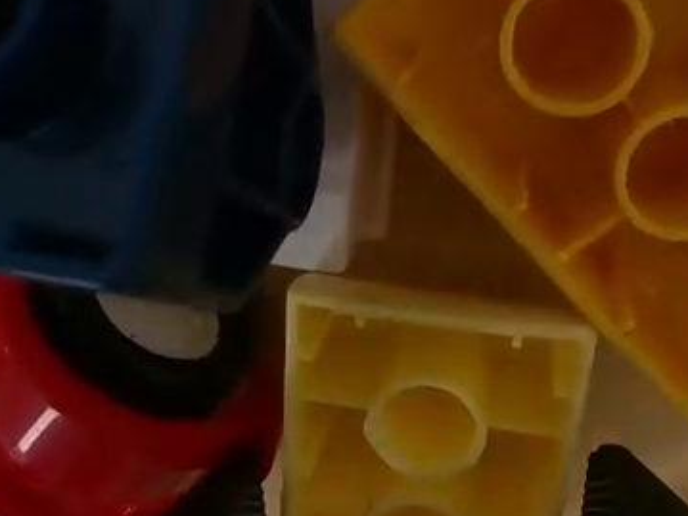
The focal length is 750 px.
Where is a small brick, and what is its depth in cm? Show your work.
Pixel: (426, 492)
Opposite edges: (282, 450), (561, 494)
Apparent span = √((561 − 282)² + (494 − 450)²) = 282 px
Actual span ≈ 3.3 cm
Depth = focal length × actual span ÷ apparent span = 750 × 3.3 ÷ 282 = 8.8 cm
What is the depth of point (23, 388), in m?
0.077
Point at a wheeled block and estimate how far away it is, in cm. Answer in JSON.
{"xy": [83, 376], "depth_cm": 8.0}
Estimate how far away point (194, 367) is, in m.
0.089
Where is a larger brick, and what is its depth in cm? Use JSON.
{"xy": [675, 148], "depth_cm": 7.5}
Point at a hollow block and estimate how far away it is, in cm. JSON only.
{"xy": [25, 100], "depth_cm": 4.8}
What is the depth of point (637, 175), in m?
0.076
